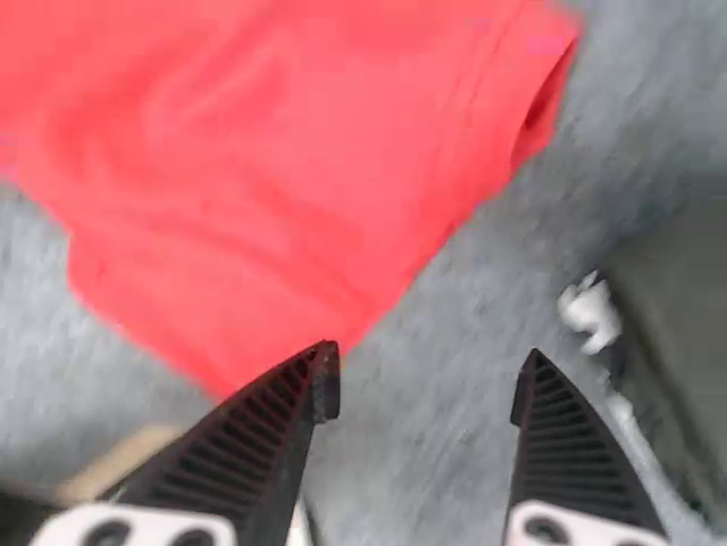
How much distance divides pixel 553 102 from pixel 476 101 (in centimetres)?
3.1

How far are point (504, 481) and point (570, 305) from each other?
0.096 metres

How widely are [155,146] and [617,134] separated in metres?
0.179

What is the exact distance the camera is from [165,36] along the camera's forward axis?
0.600ft

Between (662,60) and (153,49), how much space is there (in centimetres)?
18.8

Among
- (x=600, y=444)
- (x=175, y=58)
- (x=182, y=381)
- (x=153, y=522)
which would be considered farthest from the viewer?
(x=182, y=381)

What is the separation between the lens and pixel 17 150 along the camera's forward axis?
192 millimetres

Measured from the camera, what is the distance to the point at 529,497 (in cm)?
8.0

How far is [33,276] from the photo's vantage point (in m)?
0.210

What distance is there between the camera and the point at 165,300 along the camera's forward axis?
0.214 m

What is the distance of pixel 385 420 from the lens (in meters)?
0.236

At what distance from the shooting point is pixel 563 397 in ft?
0.358

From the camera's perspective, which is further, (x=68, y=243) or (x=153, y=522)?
(x=68, y=243)

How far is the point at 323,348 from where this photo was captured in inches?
5.17

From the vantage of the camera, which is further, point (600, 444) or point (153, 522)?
point (600, 444)

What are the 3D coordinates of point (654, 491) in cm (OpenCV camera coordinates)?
(14.8, 11.1, 25.7)

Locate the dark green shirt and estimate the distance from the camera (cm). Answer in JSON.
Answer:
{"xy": [670, 341], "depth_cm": 18.8}

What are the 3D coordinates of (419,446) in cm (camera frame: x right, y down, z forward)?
(2.8, 8.3, 24.1)
